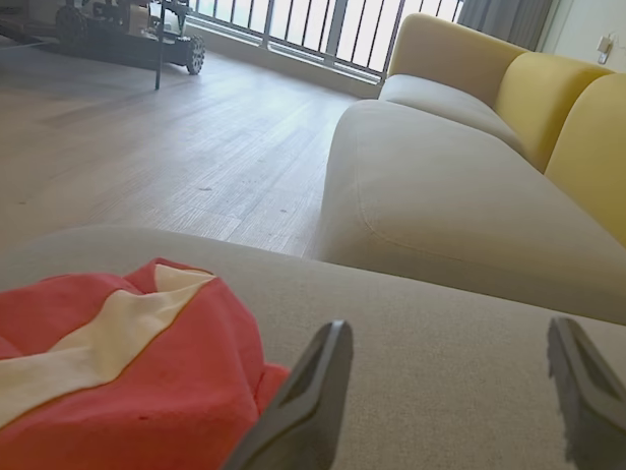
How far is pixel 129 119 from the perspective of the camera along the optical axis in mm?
1954

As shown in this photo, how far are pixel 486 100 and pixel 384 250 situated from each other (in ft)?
7.022

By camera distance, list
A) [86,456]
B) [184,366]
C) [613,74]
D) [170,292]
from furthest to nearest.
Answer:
1. [613,74]
2. [170,292]
3. [184,366]
4. [86,456]

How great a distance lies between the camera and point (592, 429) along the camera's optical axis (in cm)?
6.9

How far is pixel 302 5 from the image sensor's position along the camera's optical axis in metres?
3.536

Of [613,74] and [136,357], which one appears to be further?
[613,74]

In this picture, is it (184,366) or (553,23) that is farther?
(553,23)

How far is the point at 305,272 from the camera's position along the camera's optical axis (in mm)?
461

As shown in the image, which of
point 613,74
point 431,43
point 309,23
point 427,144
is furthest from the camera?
point 309,23

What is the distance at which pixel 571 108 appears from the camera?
1.570m

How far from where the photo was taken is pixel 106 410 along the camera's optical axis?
0.227 meters

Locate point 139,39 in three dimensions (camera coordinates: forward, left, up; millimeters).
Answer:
(2613, 782, 908)

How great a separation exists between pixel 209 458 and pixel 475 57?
8.771ft

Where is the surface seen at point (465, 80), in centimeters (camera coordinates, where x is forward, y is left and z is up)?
(257.7, -79.4, 82.1)

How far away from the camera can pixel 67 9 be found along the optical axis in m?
2.632

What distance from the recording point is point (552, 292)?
68.6cm

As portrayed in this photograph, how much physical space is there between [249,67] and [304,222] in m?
2.228

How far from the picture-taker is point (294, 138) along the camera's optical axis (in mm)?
2222

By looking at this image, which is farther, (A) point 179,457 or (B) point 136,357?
(B) point 136,357

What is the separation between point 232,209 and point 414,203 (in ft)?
2.570

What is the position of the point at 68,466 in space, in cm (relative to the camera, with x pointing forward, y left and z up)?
(20.6, 8.9, -8.6)

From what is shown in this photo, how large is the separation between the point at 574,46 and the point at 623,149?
5.492 feet

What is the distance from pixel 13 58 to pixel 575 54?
2.507 metres
